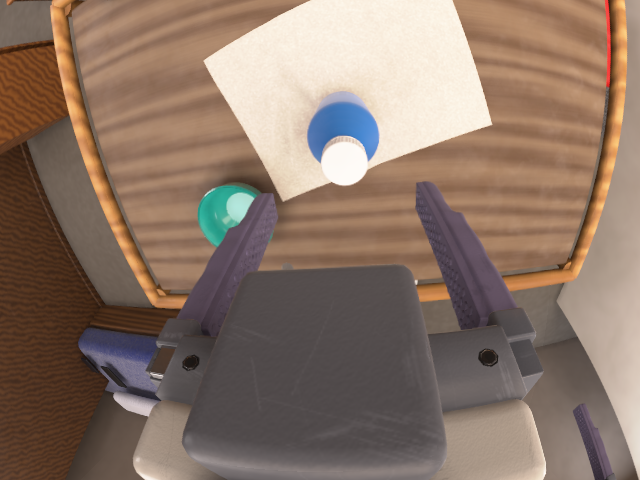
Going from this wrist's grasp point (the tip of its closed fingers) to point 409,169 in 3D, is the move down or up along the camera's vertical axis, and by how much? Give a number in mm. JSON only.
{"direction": "up", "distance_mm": 85}

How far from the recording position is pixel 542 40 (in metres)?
0.283

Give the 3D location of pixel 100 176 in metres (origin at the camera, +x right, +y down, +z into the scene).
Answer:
(-0.423, -0.122, 0.451)

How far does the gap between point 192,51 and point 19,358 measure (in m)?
1.924

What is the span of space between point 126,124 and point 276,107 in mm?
270

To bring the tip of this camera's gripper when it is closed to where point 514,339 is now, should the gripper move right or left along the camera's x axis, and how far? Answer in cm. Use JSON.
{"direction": "right", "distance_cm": 3.8}

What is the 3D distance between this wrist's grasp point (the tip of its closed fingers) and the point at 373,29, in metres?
0.303

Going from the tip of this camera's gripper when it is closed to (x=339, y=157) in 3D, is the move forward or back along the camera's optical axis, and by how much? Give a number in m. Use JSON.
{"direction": "forward", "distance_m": 0.037}

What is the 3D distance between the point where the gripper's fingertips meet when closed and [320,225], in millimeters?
327

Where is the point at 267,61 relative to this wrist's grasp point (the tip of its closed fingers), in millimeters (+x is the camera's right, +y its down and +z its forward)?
(-87, -223, 185)

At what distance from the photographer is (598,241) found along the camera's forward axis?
42.40 inches

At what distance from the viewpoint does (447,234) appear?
0.363ft

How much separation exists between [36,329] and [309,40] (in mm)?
2057

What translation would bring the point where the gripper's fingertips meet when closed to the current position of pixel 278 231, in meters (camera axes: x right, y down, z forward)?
(-0.086, 0.008, 0.338)

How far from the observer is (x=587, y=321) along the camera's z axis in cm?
114.7

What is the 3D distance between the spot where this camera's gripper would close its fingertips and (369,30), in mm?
302

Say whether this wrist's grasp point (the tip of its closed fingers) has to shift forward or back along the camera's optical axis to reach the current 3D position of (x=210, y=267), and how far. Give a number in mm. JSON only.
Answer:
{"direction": "back", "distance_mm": 55}

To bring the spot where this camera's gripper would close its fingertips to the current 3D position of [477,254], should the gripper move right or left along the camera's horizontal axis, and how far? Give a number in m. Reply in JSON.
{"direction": "right", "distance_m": 0.043}

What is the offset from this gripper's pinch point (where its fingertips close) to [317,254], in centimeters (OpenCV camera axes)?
(-1.9, 4.9, 36.0)

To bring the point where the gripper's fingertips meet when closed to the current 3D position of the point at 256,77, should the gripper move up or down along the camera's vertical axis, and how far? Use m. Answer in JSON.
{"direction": "up", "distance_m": 0.205}
